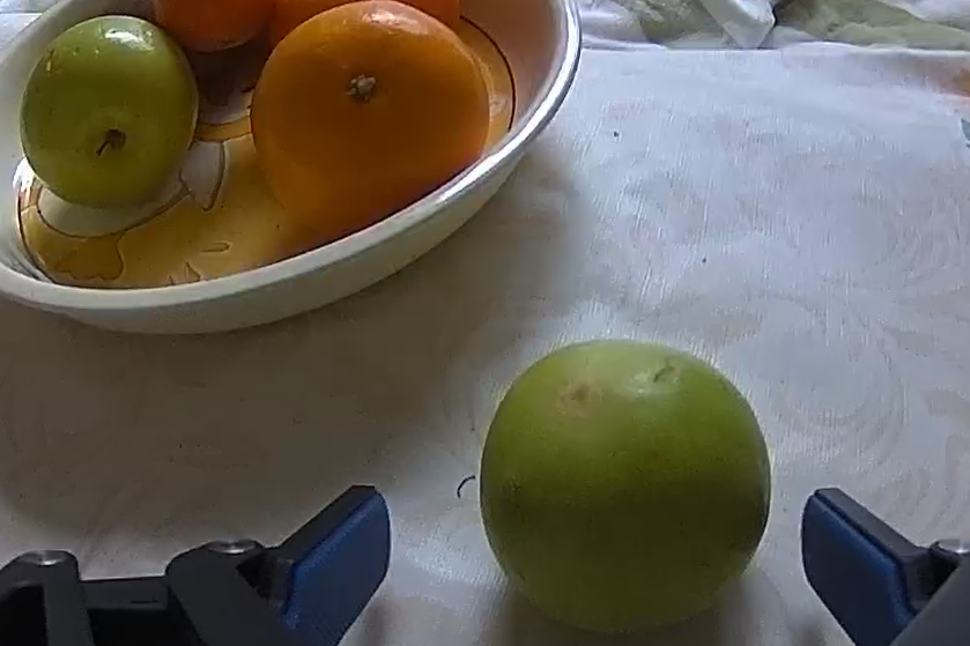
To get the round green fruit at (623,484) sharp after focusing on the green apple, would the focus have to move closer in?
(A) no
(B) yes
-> B
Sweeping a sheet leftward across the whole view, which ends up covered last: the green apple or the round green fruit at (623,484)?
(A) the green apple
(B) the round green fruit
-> A
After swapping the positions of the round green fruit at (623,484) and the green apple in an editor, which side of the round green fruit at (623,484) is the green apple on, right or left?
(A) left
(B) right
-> B
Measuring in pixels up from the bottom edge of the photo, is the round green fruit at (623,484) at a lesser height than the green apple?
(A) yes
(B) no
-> A
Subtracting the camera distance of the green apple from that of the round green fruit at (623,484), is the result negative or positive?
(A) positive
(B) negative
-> B
